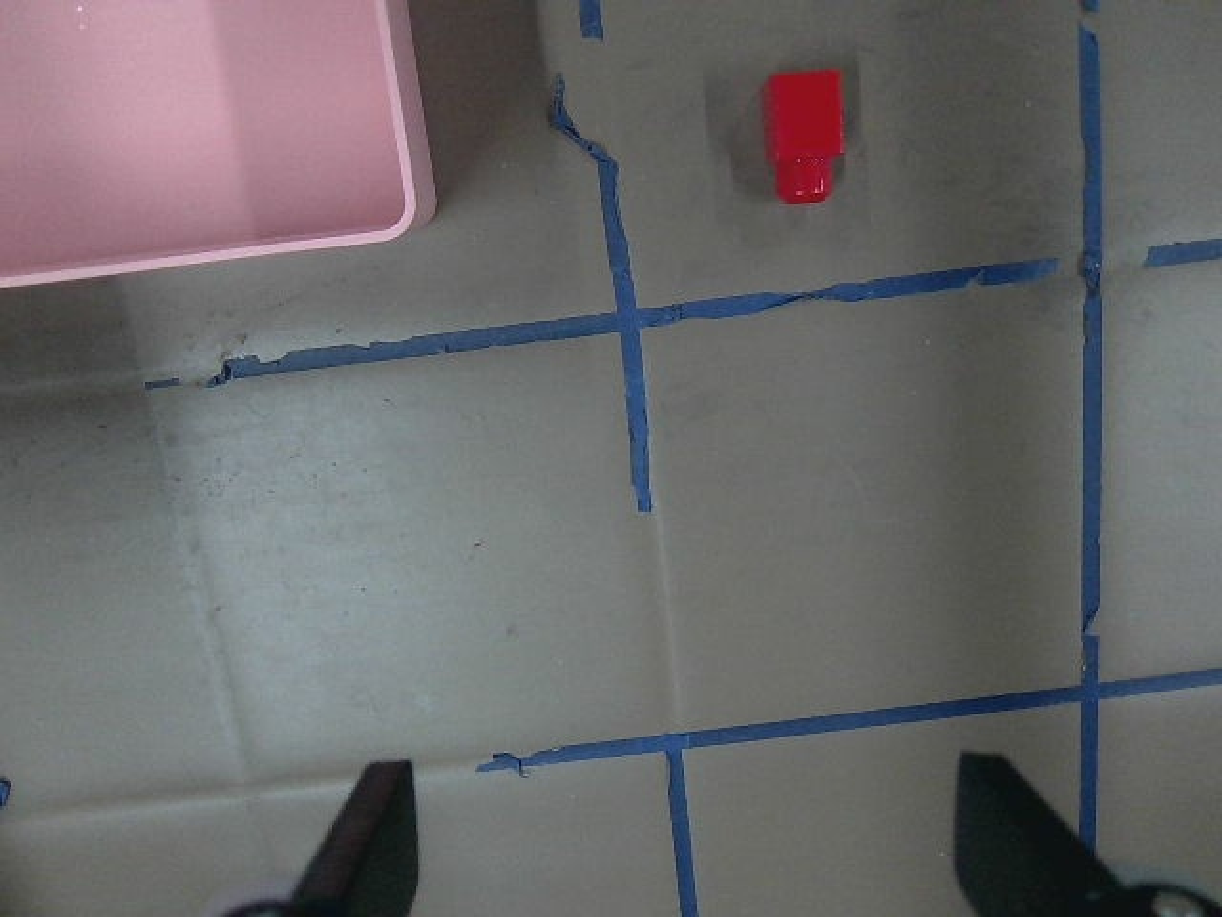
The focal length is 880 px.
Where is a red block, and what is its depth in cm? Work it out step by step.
Location: (804, 104)
Opposite edges: (801, 73), (809, 201)
Apparent size = sqrt((809 - 801)^2 + (201 - 73)^2) = 128 px
Real size: about 5.7 cm
Distance from the camera = focal length * real size / apparent size = 880 * 5.7 / 128 = 39.2 cm
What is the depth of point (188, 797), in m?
0.510
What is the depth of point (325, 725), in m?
0.501
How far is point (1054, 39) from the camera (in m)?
0.428
